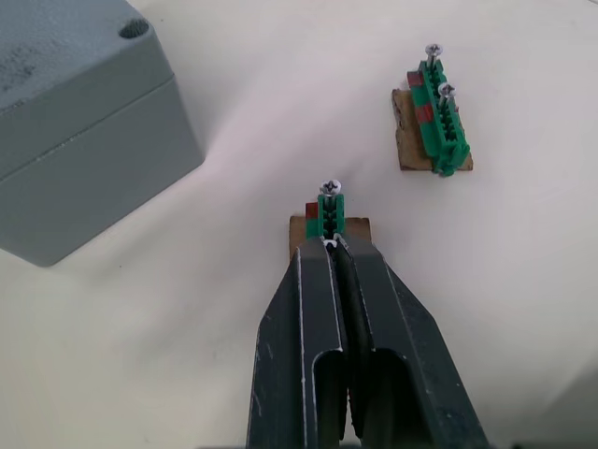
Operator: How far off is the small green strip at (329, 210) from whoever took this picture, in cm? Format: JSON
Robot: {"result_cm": 11.6}
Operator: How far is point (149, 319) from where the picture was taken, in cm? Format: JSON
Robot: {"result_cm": 11.3}
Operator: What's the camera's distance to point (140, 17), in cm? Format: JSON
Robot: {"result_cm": 9.3}
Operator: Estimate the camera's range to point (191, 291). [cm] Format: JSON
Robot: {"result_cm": 11.7}
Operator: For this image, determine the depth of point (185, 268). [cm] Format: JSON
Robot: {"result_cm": 12.1}
